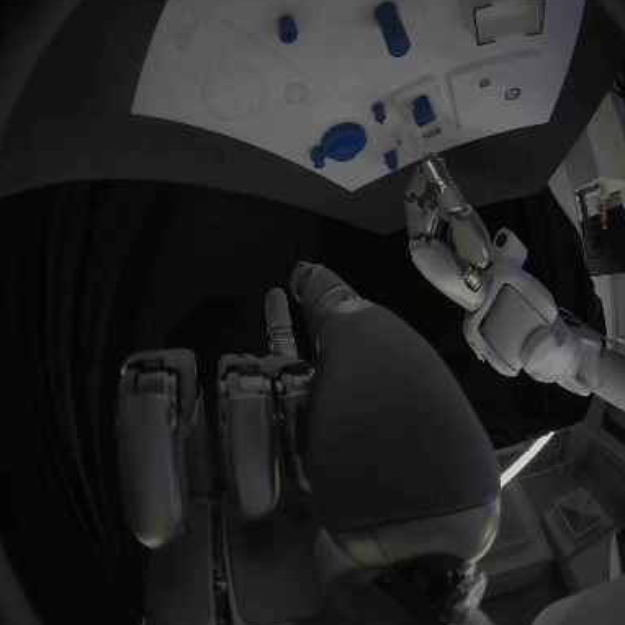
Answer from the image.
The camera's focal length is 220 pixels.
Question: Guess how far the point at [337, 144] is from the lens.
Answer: roughly 10.4in

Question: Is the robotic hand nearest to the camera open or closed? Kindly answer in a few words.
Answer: It appears partly open, with fingers bent.

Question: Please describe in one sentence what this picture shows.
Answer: A wrist-mounted camera view shows a robotic hand in the foreground and a second robotic hand near a white work surface holding several blue objects.

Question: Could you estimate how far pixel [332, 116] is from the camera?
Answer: roughly 9.2in

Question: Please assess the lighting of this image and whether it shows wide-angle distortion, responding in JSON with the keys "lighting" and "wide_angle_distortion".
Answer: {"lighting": "dim", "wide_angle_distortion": true}

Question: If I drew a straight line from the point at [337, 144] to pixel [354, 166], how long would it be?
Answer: roughly 4.0in

